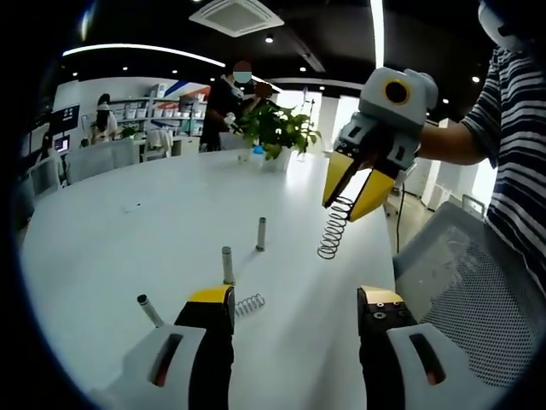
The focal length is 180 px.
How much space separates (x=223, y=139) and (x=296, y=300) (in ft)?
4.635

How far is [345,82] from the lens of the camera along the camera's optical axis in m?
3.231

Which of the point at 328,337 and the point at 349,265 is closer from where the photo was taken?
the point at 328,337

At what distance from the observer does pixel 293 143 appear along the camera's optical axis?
74.8 cm

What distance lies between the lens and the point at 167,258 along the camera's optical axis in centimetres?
22.8

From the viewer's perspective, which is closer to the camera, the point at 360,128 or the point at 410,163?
the point at 410,163

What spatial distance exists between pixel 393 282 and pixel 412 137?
0.781ft

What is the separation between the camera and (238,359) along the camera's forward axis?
12.7 centimetres

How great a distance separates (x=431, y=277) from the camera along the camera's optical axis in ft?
0.705

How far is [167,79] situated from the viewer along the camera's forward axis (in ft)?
9.543

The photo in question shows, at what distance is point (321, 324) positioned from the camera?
0.182 meters

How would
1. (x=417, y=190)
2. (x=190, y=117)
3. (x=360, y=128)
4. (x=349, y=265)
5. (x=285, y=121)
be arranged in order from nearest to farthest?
(x=360, y=128) < (x=349, y=265) < (x=285, y=121) < (x=190, y=117) < (x=417, y=190)

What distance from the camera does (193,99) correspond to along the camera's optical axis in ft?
9.938

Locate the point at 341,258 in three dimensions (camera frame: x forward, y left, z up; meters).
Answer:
(0.311, -0.098, -0.088)

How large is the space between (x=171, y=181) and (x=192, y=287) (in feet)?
1.611

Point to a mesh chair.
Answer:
(461, 283)

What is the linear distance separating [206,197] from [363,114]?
0.427 meters

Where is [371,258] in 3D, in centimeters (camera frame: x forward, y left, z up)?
(32.2, -16.5, -9.6)
